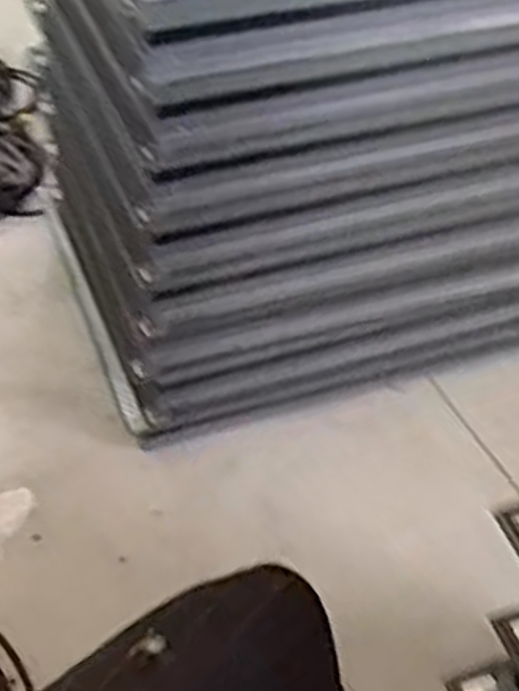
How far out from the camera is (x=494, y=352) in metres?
1.453

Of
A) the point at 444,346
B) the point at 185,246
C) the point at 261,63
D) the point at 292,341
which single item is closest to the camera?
the point at 261,63

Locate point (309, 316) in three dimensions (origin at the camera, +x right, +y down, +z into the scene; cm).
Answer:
(6.3, -3.7, 124.5)

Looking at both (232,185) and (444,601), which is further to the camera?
(444,601)

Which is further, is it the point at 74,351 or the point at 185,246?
the point at 74,351

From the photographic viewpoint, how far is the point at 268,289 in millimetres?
1178

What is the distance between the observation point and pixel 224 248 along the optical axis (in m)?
1.098

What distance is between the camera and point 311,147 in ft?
3.491

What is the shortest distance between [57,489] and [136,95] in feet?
1.693

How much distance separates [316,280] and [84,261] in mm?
363

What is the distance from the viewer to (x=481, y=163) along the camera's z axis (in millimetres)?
1198

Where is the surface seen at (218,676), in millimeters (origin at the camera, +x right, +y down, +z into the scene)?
(-23, 180, 548)

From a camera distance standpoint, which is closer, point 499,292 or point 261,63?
point 261,63

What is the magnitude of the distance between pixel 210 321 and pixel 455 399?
41.2 cm

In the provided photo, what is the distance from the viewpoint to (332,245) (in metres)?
1.181

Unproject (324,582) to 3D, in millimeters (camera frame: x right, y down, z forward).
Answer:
(81, 300, 1278)

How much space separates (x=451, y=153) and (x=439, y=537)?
50.1 centimetres

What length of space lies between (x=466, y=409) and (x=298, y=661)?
87.9 centimetres

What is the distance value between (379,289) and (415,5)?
0.385m

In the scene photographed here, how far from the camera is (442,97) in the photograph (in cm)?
109.2

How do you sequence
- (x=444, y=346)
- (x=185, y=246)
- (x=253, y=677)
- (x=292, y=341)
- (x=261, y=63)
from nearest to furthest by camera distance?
(x=253, y=677), (x=261, y=63), (x=185, y=246), (x=292, y=341), (x=444, y=346)

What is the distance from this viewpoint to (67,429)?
1.253 m

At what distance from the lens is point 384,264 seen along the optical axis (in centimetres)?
124.5
